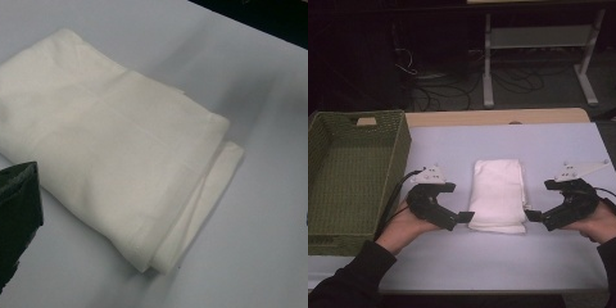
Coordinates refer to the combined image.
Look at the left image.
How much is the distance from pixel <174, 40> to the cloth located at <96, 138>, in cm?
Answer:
21.8 centimeters or so.
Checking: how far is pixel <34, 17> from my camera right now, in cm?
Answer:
Roughly 33.5 centimeters.
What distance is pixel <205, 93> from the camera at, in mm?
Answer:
I'd estimate 306 millimeters.
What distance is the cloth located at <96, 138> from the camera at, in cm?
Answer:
20.7 centimeters or so.
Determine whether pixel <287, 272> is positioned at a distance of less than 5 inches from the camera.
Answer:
No.
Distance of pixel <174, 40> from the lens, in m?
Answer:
Its depth is about 0.363 meters.
